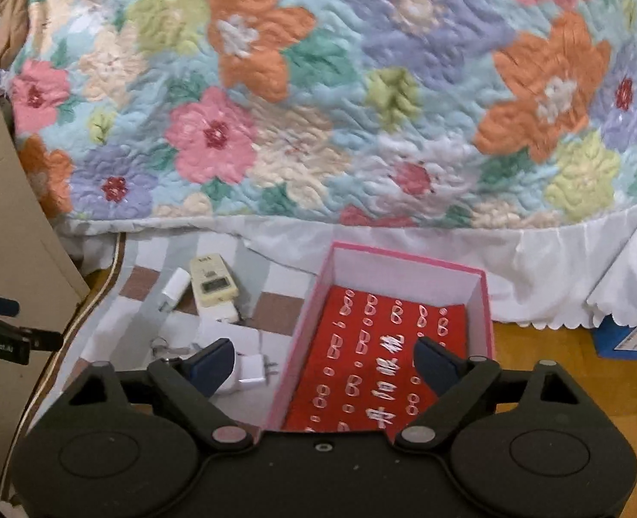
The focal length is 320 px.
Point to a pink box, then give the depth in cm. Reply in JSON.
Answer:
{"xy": [409, 268], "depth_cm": 41.4}

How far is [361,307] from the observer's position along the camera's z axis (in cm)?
44.3

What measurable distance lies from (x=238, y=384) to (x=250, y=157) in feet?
1.059

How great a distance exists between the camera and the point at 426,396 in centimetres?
35.3

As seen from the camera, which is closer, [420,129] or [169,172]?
[420,129]

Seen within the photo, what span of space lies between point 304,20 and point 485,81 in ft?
0.650

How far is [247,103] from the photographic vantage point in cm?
39.1

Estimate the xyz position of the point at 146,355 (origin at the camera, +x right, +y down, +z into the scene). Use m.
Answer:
(-0.265, 0.146, 0.426)

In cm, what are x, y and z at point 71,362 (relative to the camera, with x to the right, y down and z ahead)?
(-42.4, 17.2, 40.5)

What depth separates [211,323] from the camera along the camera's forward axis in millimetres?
411

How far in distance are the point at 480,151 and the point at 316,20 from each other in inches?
8.68

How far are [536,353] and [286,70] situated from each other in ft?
1.766

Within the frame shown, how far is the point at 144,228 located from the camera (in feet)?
1.675

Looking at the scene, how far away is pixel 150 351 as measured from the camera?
1.417ft

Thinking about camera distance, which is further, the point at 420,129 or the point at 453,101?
the point at 420,129

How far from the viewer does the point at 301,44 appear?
0.296 meters

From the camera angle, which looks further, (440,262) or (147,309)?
(147,309)

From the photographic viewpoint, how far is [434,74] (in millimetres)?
247
